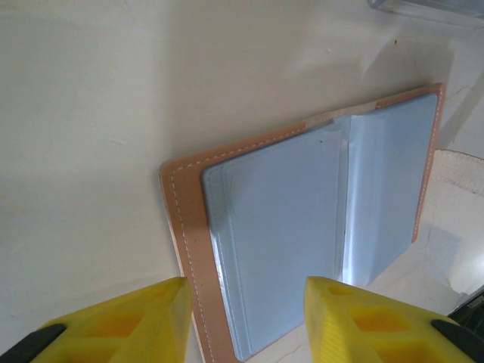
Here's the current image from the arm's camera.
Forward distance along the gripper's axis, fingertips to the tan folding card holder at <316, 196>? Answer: 0.040 m
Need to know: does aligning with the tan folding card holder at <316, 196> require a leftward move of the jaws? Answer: nope
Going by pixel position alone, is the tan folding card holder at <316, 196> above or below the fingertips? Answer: above
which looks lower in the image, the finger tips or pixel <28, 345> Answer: pixel <28, 345>
